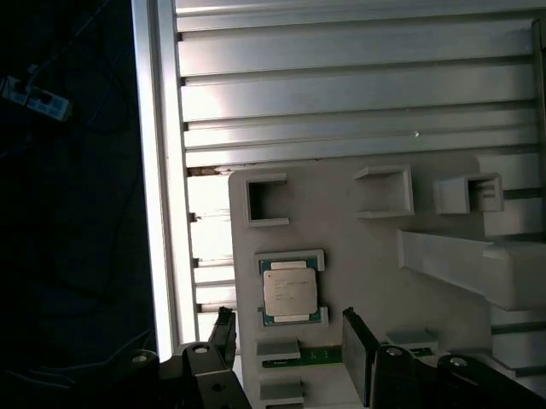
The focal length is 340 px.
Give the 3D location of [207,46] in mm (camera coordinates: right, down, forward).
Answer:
(-56, -145, 295)

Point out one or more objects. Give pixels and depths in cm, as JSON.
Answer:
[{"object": "green circuit strip", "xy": [310, 353], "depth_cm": 27.9}, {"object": "pale grey holder plate", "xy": [358, 248], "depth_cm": 28.9}, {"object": "cpu", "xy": [291, 293], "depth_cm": 27.4}]

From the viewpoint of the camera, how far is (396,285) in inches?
11.41

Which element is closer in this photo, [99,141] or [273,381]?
[273,381]

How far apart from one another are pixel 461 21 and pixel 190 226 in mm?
298

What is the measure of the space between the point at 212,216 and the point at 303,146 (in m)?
0.10

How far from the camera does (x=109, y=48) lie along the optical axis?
3.673 ft

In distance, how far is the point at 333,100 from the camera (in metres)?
0.29

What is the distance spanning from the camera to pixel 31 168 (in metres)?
1.11

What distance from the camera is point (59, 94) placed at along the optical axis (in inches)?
43.99

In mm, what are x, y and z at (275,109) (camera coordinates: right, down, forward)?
(4, -89, 295)

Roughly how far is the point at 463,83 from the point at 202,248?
27.2 cm

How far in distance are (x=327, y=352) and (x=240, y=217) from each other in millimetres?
134

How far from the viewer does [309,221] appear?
0.29 m

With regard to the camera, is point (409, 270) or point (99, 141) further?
point (99, 141)

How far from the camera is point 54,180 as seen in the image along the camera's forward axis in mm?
1112

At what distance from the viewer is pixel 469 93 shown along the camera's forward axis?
295 mm

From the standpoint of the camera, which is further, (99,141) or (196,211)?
(99,141)
